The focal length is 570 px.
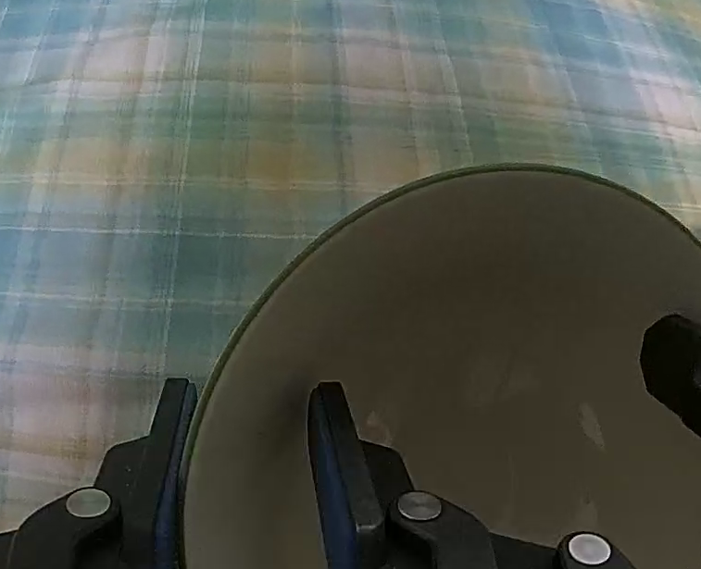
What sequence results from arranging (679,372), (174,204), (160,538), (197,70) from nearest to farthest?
(160,538)
(679,372)
(174,204)
(197,70)

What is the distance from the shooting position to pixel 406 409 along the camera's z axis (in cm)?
13.1

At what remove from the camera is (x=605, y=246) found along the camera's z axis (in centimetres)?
11.7

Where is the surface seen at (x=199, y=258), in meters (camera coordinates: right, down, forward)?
(-0.060, -0.010, 0.221)

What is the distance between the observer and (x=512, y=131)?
27.4 centimetres

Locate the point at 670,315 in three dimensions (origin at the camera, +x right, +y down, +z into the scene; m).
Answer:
(0.074, 0.008, 0.116)

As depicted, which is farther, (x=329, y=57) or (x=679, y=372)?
(x=329, y=57)

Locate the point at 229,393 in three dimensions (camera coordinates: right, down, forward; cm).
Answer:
(-2.0, 1.9, 9.5)

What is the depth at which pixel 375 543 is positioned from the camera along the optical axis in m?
0.07

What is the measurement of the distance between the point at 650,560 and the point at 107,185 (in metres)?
0.24

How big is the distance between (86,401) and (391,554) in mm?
154

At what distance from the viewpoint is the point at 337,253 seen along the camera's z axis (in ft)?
0.35

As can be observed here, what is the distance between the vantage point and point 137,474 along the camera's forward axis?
83 mm

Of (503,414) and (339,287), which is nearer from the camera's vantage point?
(339,287)

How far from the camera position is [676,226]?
108mm

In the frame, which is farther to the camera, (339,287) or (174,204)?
(174,204)

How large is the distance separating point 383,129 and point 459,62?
0.07 m

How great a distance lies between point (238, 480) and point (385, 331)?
0.04 meters

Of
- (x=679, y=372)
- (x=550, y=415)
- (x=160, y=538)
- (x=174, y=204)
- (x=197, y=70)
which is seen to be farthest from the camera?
(x=197, y=70)

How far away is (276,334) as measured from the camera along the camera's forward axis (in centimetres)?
10.2

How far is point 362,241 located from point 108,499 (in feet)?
0.21

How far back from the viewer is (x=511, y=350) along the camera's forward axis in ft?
0.43

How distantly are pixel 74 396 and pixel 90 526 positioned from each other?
140mm
